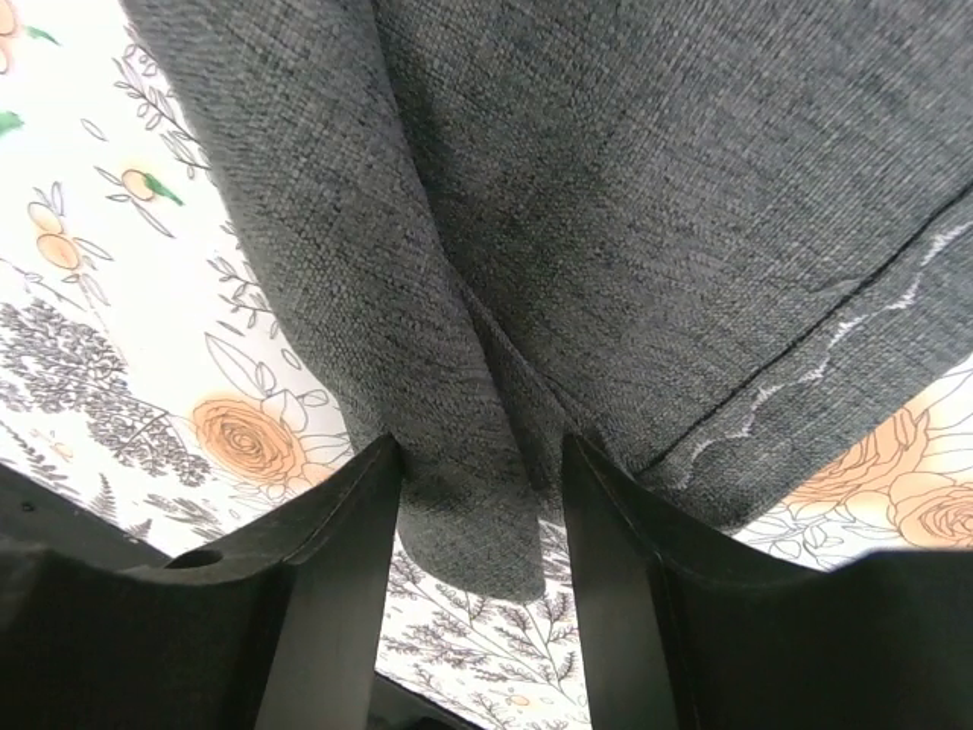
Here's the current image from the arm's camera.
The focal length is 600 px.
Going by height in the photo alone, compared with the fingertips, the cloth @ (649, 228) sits higher.
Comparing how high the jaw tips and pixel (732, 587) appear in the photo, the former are higher.
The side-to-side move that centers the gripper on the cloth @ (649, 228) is 1.4 in right.
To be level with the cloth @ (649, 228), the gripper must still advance 0.8 in.
